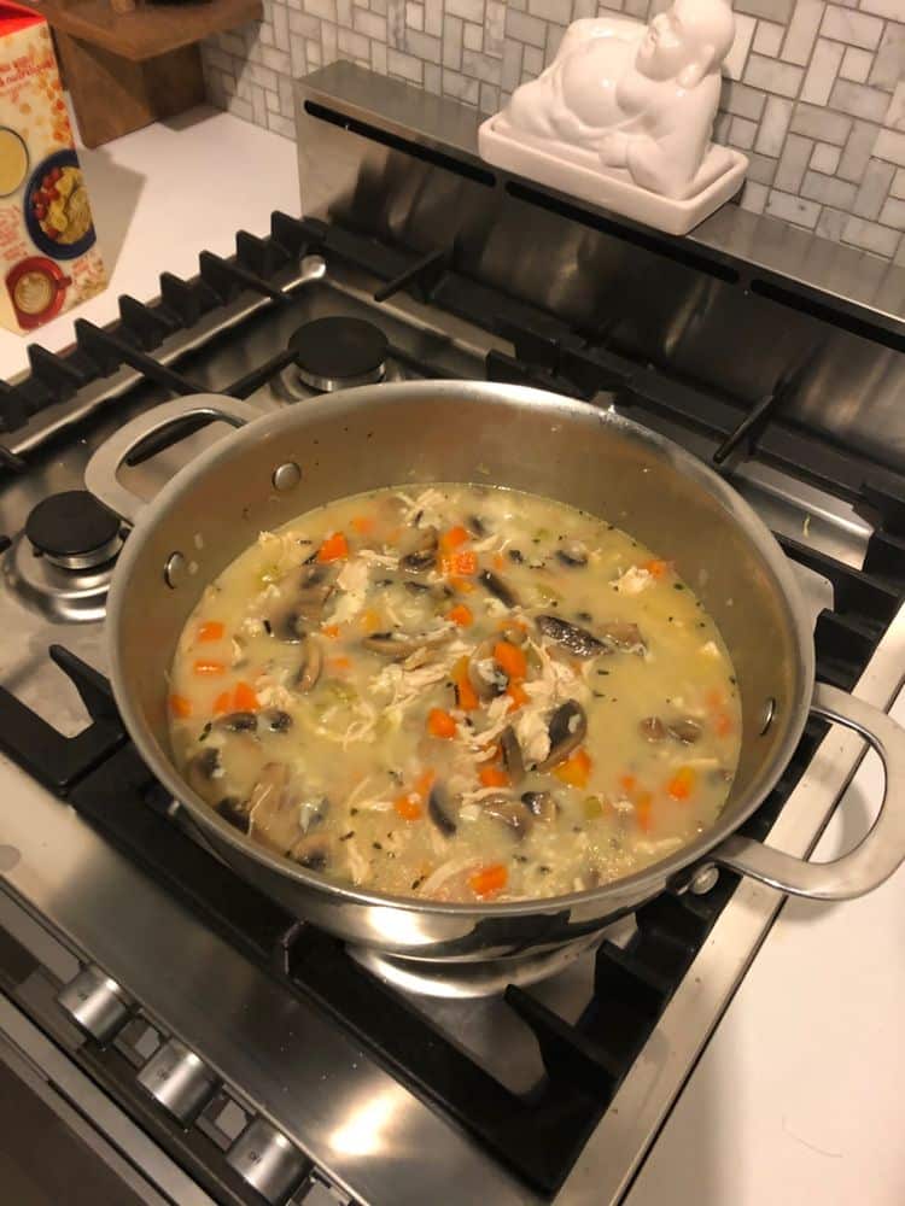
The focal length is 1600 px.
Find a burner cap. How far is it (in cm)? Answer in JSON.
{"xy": [339, 352], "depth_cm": 91.9}
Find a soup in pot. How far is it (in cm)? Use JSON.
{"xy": [459, 697], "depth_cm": 80.7}
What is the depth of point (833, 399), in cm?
88.1
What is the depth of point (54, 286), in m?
0.96
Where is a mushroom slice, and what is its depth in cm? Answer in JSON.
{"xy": [403, 642], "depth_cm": 83.2}
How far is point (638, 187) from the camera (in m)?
0.87
